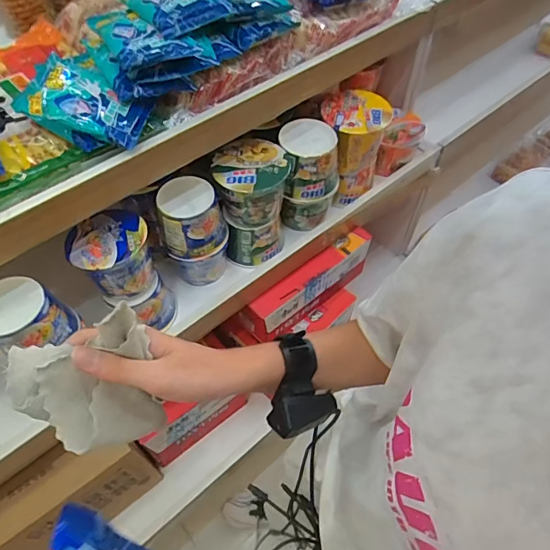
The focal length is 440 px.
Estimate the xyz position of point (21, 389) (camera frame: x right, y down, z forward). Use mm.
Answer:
(-192, 87, 332)

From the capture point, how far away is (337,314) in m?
1.09

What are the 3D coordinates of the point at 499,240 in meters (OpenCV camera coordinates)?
(0.125, -0.019, 0.244)

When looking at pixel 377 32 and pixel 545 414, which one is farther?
pixel 377 32

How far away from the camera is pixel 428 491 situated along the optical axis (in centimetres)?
28.7

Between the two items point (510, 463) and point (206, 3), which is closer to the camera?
point (510, 463)

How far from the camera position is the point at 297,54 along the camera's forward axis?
2.656 feet

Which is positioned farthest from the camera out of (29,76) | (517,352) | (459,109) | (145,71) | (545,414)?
(459,109)

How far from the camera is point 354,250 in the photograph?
1011 millimetres

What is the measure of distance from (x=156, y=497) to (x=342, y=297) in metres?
0.66

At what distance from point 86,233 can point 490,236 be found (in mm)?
661

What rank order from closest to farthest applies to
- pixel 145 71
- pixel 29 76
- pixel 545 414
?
pixel 545 414, pixel 145 71, pixel 29 76

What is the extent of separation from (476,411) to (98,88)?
676mm

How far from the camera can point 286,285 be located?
948 mm

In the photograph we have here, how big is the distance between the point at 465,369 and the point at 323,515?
13.91 inches

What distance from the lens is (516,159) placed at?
1.54 meters

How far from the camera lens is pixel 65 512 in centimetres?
35.3

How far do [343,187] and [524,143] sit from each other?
1.00 meters

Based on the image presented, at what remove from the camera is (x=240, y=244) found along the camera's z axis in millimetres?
908

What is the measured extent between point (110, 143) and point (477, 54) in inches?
53.87

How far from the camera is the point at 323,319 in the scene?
1.08 metres

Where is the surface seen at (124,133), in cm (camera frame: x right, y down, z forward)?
(-22.5, -21.2, 65.5)
